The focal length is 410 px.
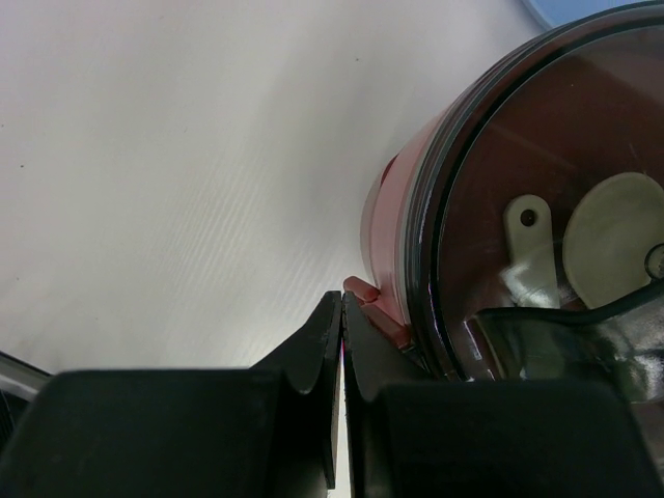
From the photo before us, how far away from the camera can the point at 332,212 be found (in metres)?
0.289

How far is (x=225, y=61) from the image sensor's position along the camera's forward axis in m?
0.278

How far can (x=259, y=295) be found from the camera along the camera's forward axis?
0.958 ft

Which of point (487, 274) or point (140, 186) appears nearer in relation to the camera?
point (487, 274)

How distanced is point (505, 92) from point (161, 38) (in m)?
0.255

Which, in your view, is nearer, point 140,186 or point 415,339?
point 415,339

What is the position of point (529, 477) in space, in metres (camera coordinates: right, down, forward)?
(0.014, 0.016, 0.029)

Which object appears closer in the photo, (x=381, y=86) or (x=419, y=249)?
(x=419, y=249)

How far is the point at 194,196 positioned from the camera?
0.285 m

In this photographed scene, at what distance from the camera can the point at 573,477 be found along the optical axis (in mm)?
29

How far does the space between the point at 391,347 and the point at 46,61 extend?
12.47 inches

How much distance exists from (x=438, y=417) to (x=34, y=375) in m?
0.352

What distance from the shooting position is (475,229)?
124mm

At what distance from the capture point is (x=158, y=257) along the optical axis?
0.942 feet

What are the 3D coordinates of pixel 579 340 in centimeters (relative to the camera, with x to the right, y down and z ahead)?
(5.5, 2.1, 9.1)

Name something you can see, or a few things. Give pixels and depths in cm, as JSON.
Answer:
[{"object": "lid", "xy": [540, 156], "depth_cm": 12.4}]

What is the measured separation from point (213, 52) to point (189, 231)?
0.411 ft

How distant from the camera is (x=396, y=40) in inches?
11.07
